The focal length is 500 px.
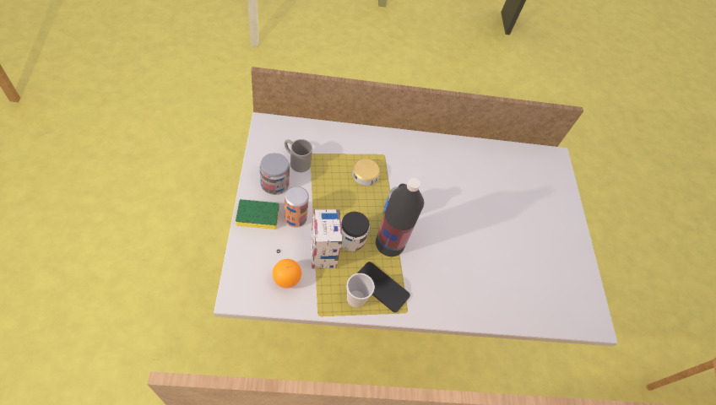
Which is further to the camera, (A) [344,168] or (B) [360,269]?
(A) [344,168]

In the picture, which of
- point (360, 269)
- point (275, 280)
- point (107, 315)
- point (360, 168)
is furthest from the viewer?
point (107, 315)

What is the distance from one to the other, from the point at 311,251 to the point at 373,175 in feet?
1.042

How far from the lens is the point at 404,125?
1802 mm

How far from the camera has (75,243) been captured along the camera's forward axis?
2.334 meters

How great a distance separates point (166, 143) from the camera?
2.712 m

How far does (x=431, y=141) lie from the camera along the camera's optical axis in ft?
5.603

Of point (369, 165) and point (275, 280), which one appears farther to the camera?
point (369, 165)

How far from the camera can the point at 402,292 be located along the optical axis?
138.1cm

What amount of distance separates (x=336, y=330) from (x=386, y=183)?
3.159 ft

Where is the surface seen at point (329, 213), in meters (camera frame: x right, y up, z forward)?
(-0.074, -0.028, 1.310)

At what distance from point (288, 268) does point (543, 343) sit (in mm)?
1590

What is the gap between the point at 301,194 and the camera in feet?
4.510

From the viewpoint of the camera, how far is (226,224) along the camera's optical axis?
249.3 cm

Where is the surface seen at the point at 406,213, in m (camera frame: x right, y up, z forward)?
(0.121, -0.028, 1.250)

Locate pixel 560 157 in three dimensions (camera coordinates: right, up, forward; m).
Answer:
(0.707, 0.158, 1.748)

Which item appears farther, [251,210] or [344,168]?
[344,168]

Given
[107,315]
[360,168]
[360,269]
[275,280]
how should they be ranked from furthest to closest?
1. [107,315]
2. [360,168]
3. [360,269]
4. [275,280]

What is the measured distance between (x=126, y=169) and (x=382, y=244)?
1.753 m

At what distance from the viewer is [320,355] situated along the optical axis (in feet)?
7.238

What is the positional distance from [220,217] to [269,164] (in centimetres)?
117.5

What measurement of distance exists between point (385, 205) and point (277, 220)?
320 millimetres

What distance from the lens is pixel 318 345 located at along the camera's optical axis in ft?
7.314
